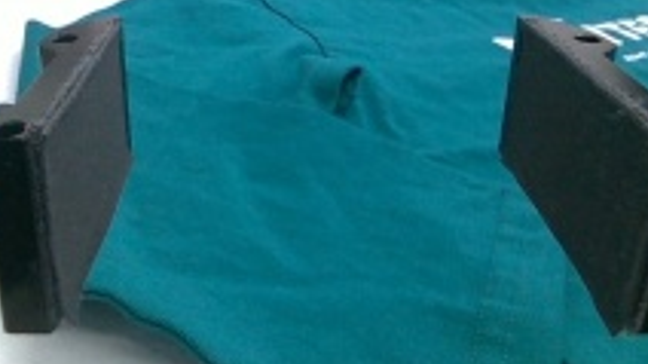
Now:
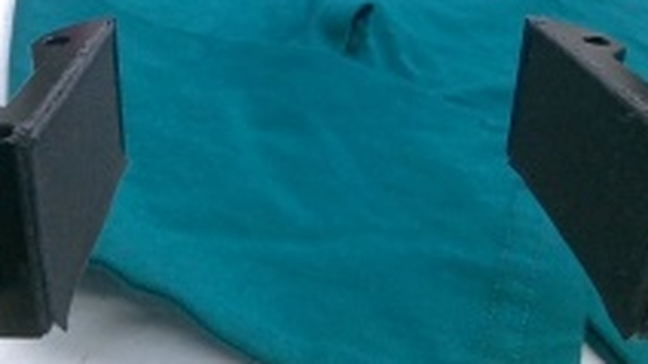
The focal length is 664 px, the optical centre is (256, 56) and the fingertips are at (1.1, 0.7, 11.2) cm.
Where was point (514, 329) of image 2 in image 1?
out of view
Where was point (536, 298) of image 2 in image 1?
[514, 341]
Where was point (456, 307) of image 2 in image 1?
[440, 348]
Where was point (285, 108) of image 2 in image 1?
[278, 162]
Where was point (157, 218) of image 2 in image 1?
[158, 260]
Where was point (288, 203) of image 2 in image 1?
[281, 250]
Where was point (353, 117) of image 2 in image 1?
[341, 172]
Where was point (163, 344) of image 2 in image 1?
out of view
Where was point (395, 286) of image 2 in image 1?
[383, 328]
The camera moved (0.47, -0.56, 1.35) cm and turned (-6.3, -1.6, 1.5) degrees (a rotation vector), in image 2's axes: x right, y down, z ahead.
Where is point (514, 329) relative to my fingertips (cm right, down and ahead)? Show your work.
In image 1: out of view, so can't triangulate
Depth by eye ~ 14.4 cm
Right of the camera = (x - centre x) * depth / focal length = (514 - 256) * 14.4 / 664 = 5.6 cm
Down from the camera = (y - centre y) * depth / focal length = (329 - 56) * 14.4 / 664 = 5.9 cm
From the fingertips = (right, down, depth) - fingertips = (5.6, 5.9, 14.4) - (1.1, 0.7, 11.2) = (4.5, 5.2, 3.2) cm
Between the fingers? no
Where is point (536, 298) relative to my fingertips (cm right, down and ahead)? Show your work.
In image 1: (514, 341)
Lens distortion: small
Without the rotation = (514, 341) rotated by (6.3, 1.6, -1.5) degrees = (531, 254)
Shift in y = 254 - 298 = -44 px
Pixels from centre = 254 - 56 = 198 px
Depth = (focal length * move down - pixels from centre * move ahead) / shift = (664 * (-0.56) - 198 * 1.35) / (-44) = (-371.84 - 267.3) / (-44) = -639.14 / (-44) = 14.5 cm
Right of the camera = (x - centre x) * depth / focal length = (536 - 256) * 14.5 / 664 = 6.1 cm
Down from the camera = (y - centre y) * depth / focal length = (298 - 56) * 14.5 / 664 = 5.3 cm
From the fingertips = (right, down, depth) - fingertips = (6.1, 5.3, 14.5) - (1.1, 0.7, 11.2) = (5.0, 4.6, 3.3) cm
Between the fingers? no
